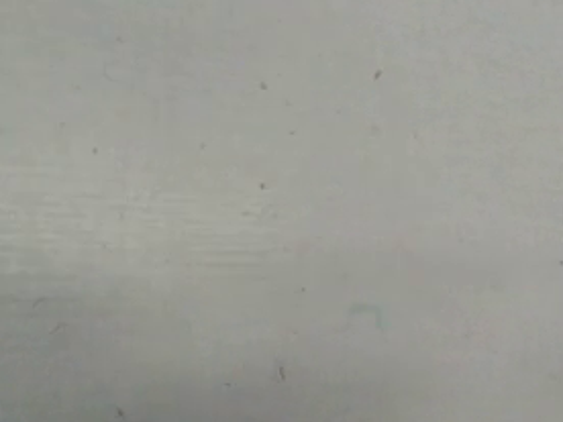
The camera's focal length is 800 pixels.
[request] How far would I have to move to get from the surface at (x=129, y=178) to the surface at (x=88, y=49) in a straight line?
[reply] 3.5 cm
[request] What's the depth of the surface at (x=23, y=410) in this frame?
[reply] 20.6 cm
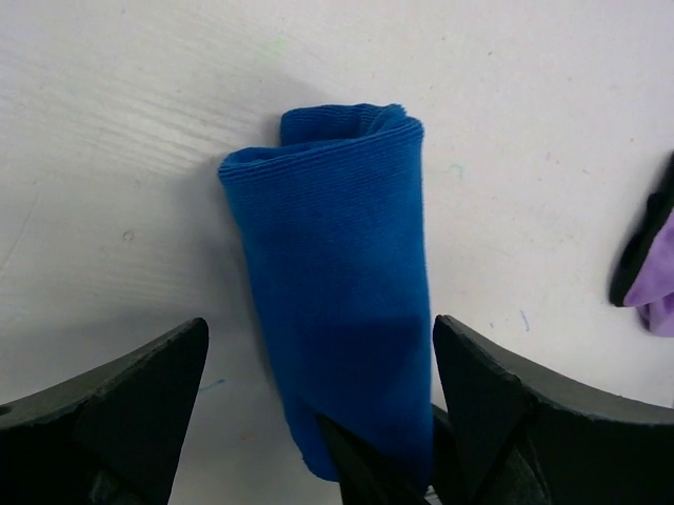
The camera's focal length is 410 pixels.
[request] How far would I have to move to get from the surface at (x=552, y=448) to the surface at (x=270, y=390) in a straight line?
[reply] 16.7 cm
[request] What's the depth of the surface at (x=187, y=458) in this frame?
[reply] 19.4 cm
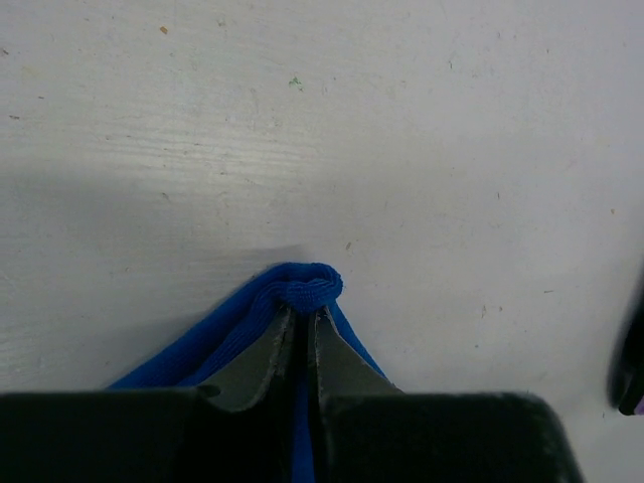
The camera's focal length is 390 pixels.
[request] How far would I have to move to get from the surface at (x=112, y=275) to the surface at (x=447, y=132) in a straight line?
[reply] 16.1 cm
[request] What's the depth of the surface at (x=112, y=275) in this frame?
[reply] 12.8 cm
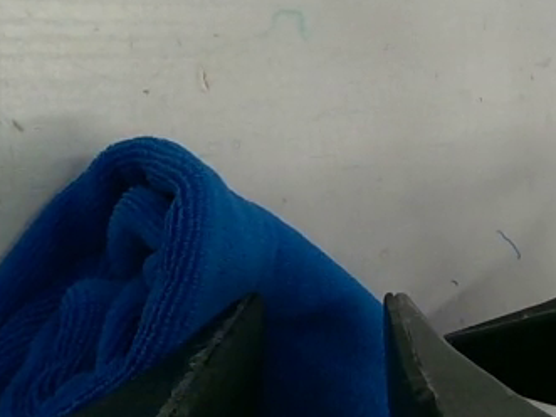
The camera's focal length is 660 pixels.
[request] How far would I have to move to get from the surface at (x=533, y=98) to the surface at (x=484, y=281) in a straight line?
[reply] 9.1 cm
[request] What's the depth of the surface at (x=148, y=377) in this frame?
[reply] 10.0 cm
